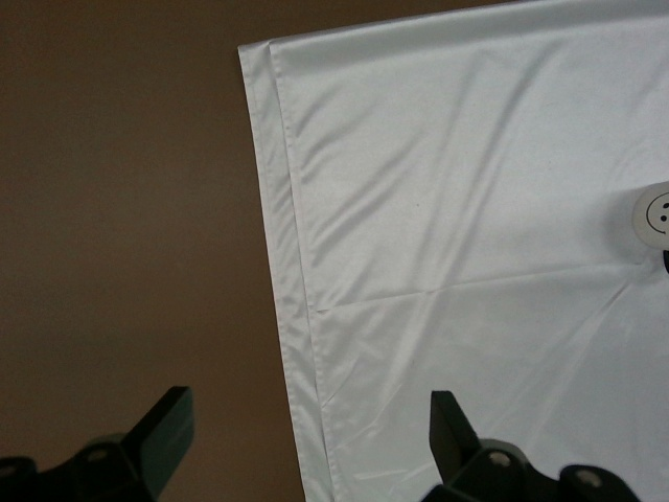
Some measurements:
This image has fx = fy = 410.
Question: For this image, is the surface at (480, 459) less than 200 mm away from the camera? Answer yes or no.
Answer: yes

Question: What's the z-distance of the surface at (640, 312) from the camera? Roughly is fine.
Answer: 54 cm

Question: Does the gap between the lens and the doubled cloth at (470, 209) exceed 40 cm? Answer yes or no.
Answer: yes

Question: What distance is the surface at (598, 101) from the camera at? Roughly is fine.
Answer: 51 cm

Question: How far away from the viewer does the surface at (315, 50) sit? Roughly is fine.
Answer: 50 cm

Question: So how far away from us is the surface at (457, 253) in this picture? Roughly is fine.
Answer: 53 cm

